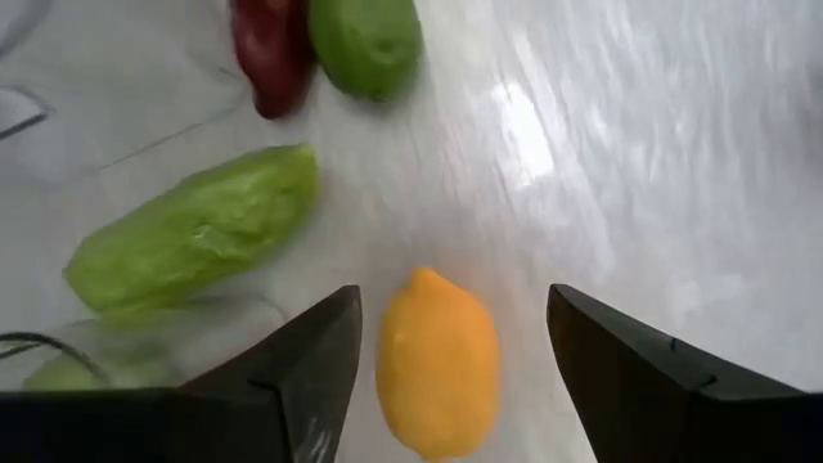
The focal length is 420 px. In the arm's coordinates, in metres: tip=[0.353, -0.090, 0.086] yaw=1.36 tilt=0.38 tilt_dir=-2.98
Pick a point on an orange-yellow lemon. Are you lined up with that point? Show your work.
Orange-yellow lemon: pixel (437, 363)
Going straight down, the gripper lands at: (468, 272)
Error right in the image: about -0.009 m
Error up in the image: about -0.028 m
Image right, in the arm's axes = (cos(yaw), sin(yaw)) = (cos(1.36), sin(1.36)) = (0.209, 0.978)
Image up, in the arm's axes = (-sin(yaw), cos(yaw)) = (-0.978, 0.209)
Move = error right * image right + error up * image up = -0.009 * (0.209, 0.978) + (-0.028) * (-0.978, 0.209) = (0.026, -0.015) m
New position = tip + move = (0.353, -0.090) + (0.026, -0.015) = (0.379, -0.105) m
Length of the move = sqrt(0.026^2 + (-0.015)^2) = 0.030 m
Lined up (within 0.02 m)? 0.030 >= 0.02, so no
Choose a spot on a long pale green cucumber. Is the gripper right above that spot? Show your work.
Long pale green cucumber: pixel (193, 232)
Going straight down, the gripper lands at: (468, 272)
Error right in the image: about -0.109 m
Error up in the image: about 0.019 m
Image right, in the arm's axes = (cos(yaw), sin(yaw)) = (cos(1.36), sin(1.36)) = (0.209, 0.978)
Image up, in the arm's axes = (-sin(yaw), cos(yaw)) = (-0.978, 0.209)
Move = error right * image right + error up * image up = -0.109 * (0.209, 0.978) + 0.019 * (-0.978, 0.209) = (-0.041, -0.103) m
New position = tip + move = (0.353, -0.090) + (-0.041, -0.103) = (0.312, -0.193) m
Length of the move = sqrt((-0.041)^2 + (-0.103)^2) = 0.111 m
Lined up (within 0.02 m)? 0.111 >= 0.02, so no
